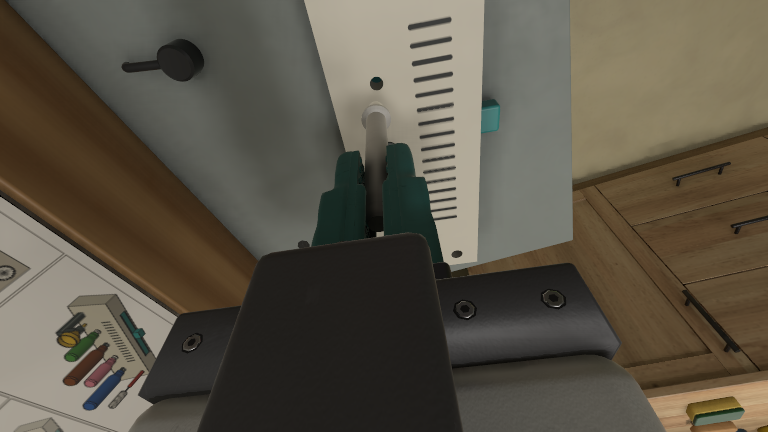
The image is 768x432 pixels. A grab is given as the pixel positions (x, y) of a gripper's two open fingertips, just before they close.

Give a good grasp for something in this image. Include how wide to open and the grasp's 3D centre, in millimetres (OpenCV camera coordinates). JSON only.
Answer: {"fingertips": [[160, 6], [187, 99]], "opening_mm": 72, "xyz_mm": [-175, -133, 273]}

